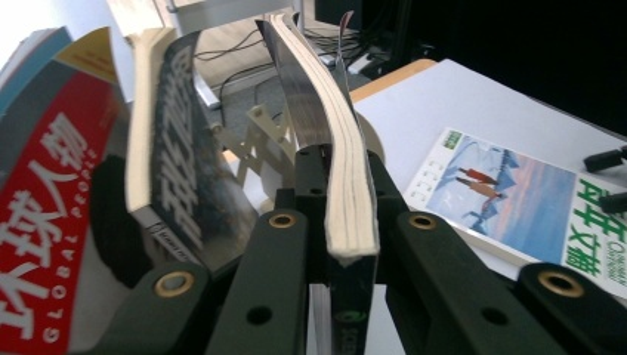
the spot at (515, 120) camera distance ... 21.7 inches.
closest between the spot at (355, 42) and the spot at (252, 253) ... The spot at (252, 253).
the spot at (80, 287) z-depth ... 6.3 inches.
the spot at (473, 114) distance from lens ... 22.3 inches.
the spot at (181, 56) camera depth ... 9.4 inches.
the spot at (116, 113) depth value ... 9.7 inches.
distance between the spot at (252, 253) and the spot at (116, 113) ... 9.4 inches.
